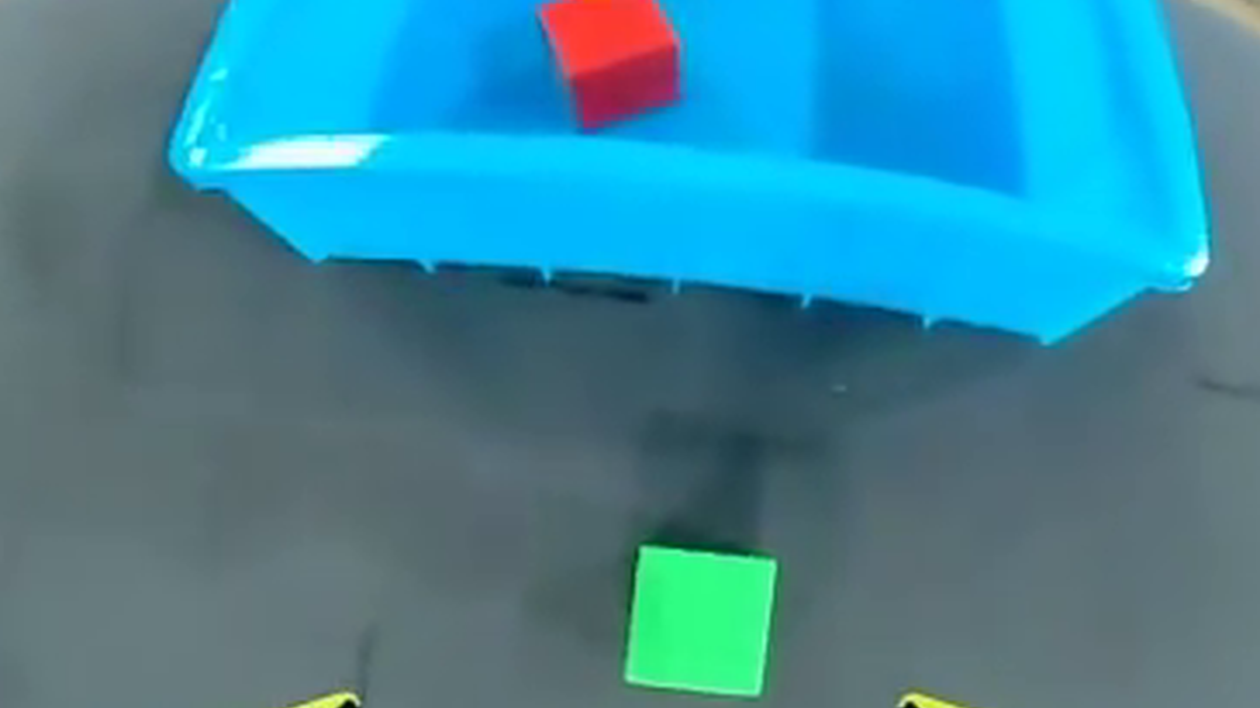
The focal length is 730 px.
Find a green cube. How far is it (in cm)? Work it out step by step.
Pixel: (702, 613)
Edges: (628, 612), (772, 630)
Size in the image = √((772 − 628)² + (630 − 612)²) = 145 px
Real size ≈ 3.1 cm
Depth = focal length × real size / size in the image = 730 × 3.1 / 145 = 15.6 cm
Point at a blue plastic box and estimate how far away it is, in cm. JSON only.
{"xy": [695, 240], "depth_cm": 15.6}
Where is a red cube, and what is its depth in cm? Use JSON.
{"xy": [609, 50], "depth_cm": 16.7}
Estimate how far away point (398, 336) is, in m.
0.193
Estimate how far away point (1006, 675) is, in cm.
17.4
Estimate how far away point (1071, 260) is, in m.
0.127
